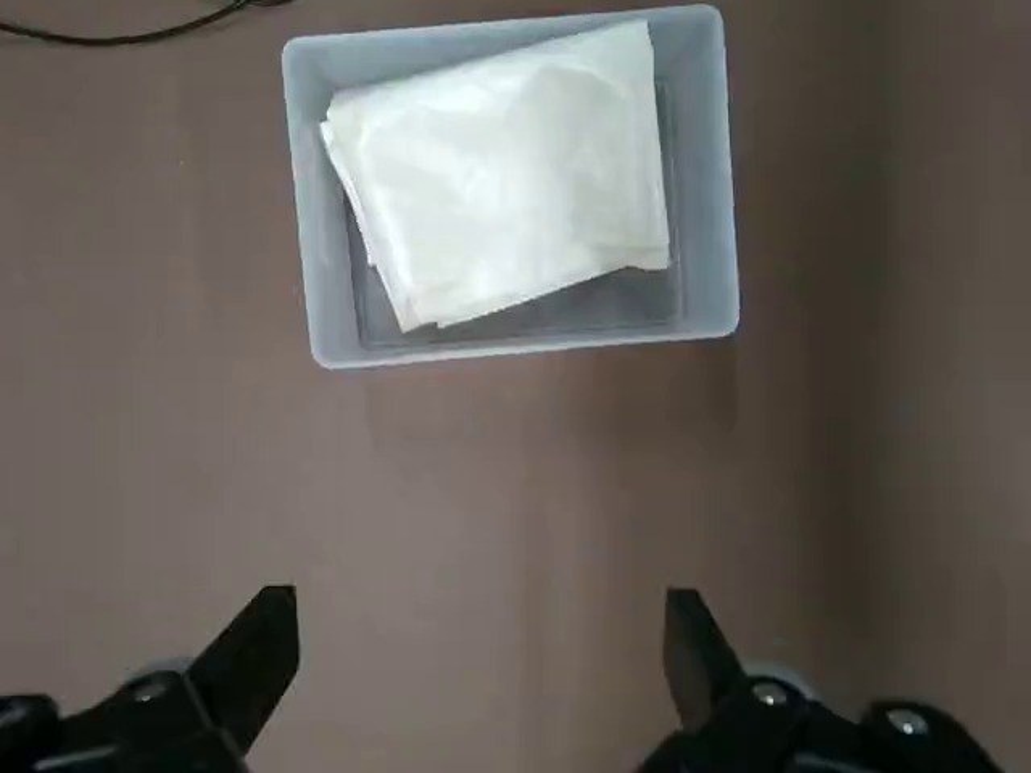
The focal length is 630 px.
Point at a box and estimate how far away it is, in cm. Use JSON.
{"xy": [688, 301], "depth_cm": 56.5}
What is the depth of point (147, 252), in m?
0.560
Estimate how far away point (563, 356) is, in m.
0.570
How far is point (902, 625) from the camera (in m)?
0.586
